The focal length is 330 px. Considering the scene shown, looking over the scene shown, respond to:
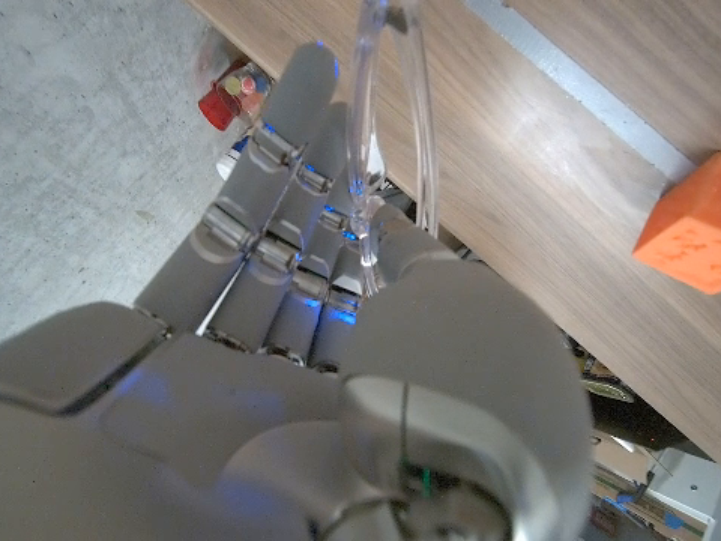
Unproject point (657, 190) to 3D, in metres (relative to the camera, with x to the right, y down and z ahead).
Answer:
(0.228, -0.057, 0.277)

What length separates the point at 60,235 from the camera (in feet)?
2.10

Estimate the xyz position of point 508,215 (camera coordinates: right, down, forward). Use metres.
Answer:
(0.169, -0.058, 0.399)

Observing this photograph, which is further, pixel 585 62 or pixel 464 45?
pixel 464 45

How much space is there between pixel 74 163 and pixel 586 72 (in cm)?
74.9

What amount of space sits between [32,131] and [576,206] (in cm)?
72.3

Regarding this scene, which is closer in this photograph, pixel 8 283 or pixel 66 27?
pixel 66 27

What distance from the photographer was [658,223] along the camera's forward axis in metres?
0.25

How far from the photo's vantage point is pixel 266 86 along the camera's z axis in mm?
700

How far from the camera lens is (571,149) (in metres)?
0.29

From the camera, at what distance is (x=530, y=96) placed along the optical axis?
279 mm

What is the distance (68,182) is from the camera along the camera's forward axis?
584 mm

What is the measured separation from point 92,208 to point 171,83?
0.30 metres

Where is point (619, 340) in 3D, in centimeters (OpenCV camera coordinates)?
(33.3, 8.4, 45.5)

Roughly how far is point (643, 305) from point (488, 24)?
316 millimetres

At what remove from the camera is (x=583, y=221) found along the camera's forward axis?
342mm

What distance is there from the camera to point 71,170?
574mm

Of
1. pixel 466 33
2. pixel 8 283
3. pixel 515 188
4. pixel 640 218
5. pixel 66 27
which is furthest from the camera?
pixel 8 283

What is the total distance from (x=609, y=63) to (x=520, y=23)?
0.06 m

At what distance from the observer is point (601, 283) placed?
393 millimetres

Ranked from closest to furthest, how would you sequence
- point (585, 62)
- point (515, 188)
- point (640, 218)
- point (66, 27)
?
point (585, 62) < point (640, 218) < point (515, 188) < point (66, 27)

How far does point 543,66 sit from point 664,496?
6.261ft

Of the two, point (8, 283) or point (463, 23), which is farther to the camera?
point (8, 283)
